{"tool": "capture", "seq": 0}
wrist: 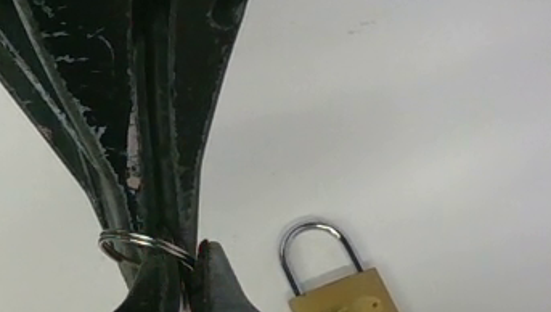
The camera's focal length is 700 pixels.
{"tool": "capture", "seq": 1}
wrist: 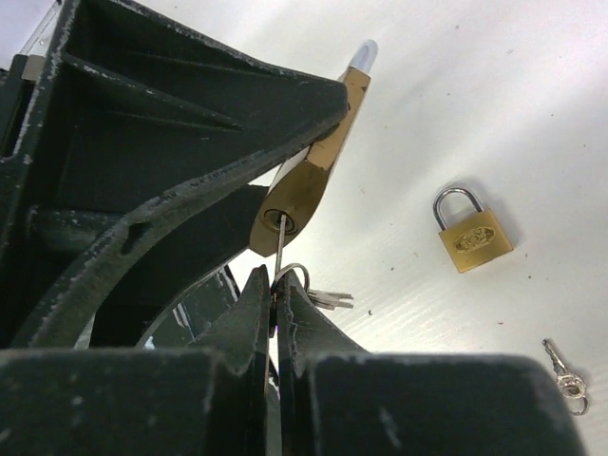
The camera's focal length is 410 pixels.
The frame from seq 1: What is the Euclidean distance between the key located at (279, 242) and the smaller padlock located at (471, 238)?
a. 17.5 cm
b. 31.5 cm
a
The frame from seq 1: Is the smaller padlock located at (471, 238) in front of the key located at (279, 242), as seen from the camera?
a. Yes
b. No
b
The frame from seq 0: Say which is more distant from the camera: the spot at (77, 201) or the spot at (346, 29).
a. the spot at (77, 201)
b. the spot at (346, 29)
b
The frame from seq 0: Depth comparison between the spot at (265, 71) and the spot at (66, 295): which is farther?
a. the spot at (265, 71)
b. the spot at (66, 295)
a
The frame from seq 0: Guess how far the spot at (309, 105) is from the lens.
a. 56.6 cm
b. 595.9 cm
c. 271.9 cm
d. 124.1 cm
a
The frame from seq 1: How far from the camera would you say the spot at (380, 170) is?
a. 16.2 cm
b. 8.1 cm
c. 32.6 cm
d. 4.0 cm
c
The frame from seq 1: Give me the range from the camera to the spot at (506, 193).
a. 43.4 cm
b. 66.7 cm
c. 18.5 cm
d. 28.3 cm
d
